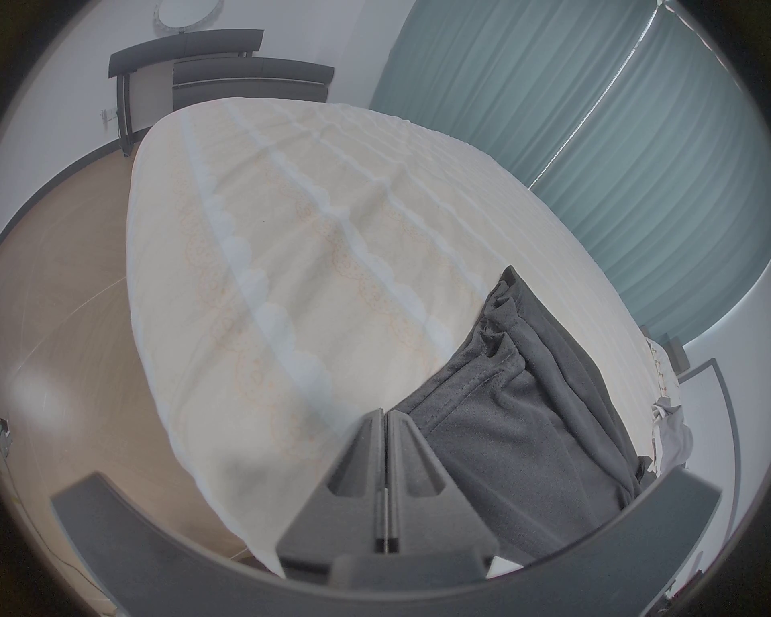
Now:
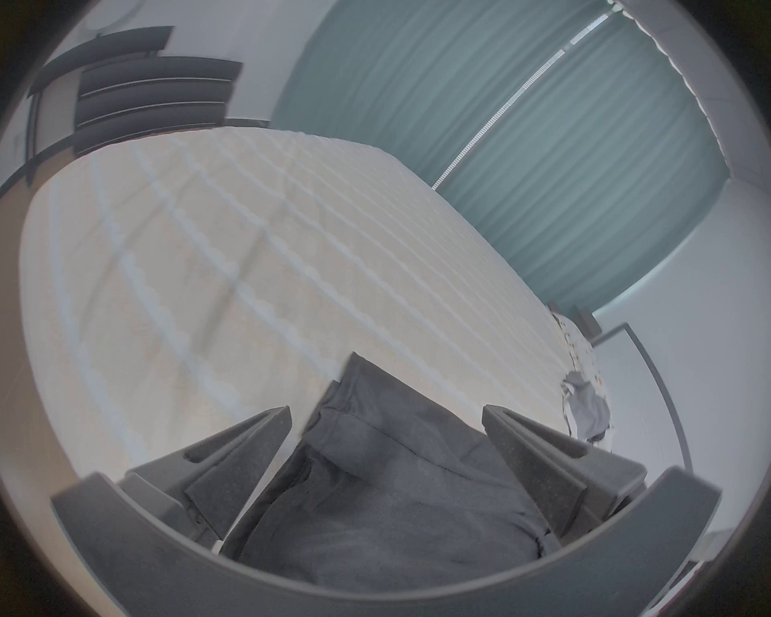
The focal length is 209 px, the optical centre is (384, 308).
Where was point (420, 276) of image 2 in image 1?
[536, 247]
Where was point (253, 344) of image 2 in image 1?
[406, 238]
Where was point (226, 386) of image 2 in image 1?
[378, 260]
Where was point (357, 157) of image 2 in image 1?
[459, 148]
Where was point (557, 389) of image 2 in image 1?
[649, 411]
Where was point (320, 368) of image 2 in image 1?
[469, 278]
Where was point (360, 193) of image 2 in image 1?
[471, 172]
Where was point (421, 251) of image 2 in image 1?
[532, 229]
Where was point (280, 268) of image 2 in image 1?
[422, 196]
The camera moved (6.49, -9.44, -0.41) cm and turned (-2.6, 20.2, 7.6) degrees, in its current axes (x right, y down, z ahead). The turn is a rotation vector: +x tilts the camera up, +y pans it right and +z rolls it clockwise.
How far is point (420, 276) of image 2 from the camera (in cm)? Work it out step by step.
In image 1: (536, 247)
Lens distortion: too large to triangulate
Depth ≈ 38.6 cm
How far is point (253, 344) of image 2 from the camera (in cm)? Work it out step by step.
In image 1: (406, 238)
Lens distortion: too large to triangulate
Depth ≈ 16.2 cm
